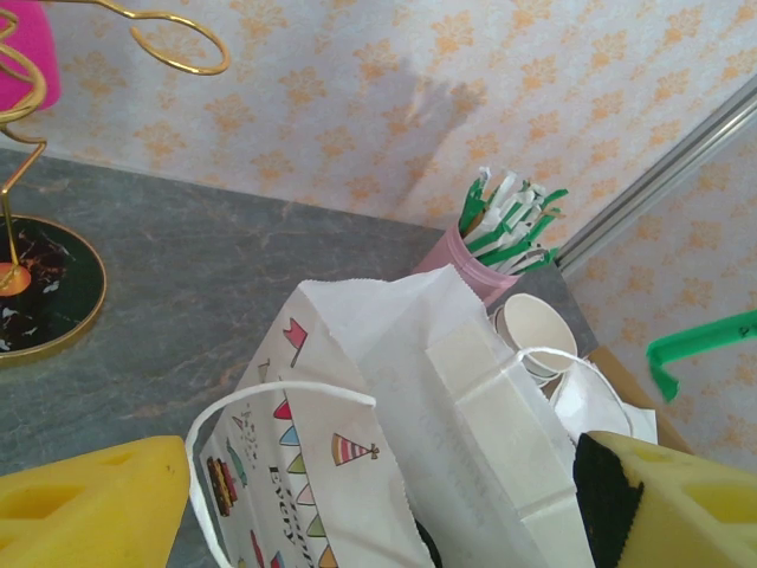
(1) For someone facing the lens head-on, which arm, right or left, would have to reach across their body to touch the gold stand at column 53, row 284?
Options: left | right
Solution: left
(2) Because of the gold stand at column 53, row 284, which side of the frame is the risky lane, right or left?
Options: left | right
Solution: left
